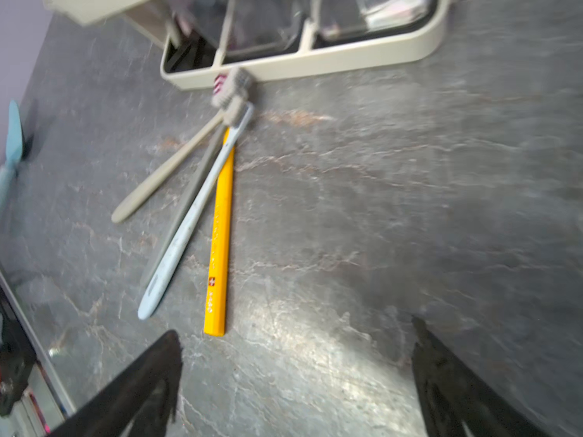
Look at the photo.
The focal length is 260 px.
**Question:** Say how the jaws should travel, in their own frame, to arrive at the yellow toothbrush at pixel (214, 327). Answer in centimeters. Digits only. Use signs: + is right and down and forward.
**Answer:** -5, 6, 6

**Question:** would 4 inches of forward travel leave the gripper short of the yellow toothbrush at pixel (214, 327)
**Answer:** No

